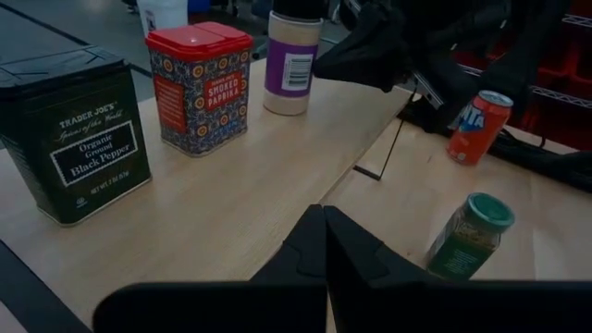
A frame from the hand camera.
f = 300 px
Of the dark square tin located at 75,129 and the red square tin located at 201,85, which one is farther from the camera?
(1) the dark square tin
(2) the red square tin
2
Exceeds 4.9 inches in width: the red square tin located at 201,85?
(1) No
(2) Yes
1
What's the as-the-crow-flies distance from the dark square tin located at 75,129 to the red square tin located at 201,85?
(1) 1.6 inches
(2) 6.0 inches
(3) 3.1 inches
3
